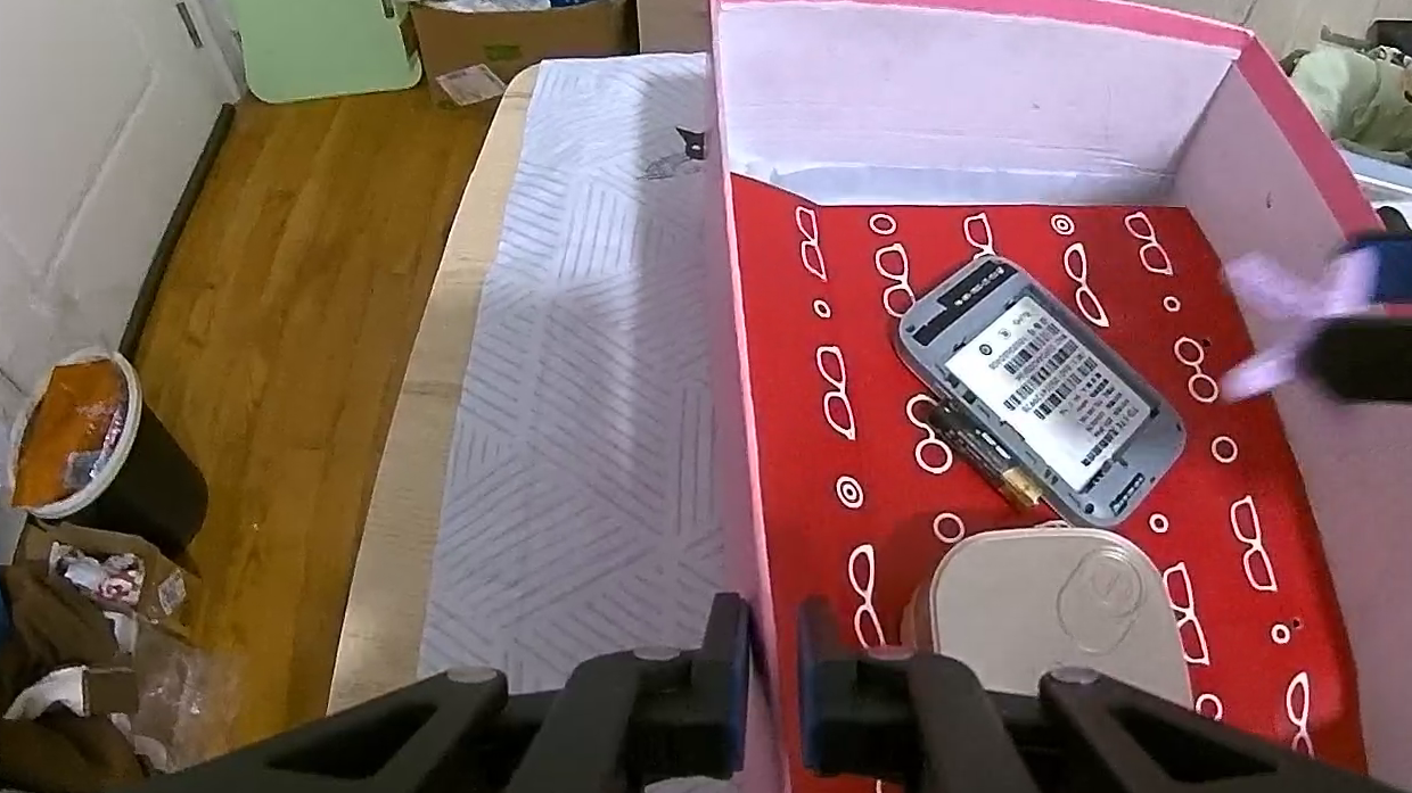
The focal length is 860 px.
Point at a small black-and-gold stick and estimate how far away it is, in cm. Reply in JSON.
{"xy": [982, 454], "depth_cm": 26.3}
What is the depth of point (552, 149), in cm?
35.2
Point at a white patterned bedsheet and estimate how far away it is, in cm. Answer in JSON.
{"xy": [579, 349], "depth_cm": 30.0}
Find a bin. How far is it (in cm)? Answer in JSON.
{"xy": [104, 454], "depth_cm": 77.1}
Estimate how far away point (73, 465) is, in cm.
75.2
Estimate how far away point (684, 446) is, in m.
0.28
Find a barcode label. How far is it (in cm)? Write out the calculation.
Position in the image: (1043, 389)
Edges: (987, 325), (1120, 451)
Span in pixels = √((1120 - 987)² + (451 - 325)²) = 183 px
True span ≈ 6.2 cm
Distance from the camera = focal length · true span / span in pixels = 860 · 6.2 / 183 = 29.1 cm
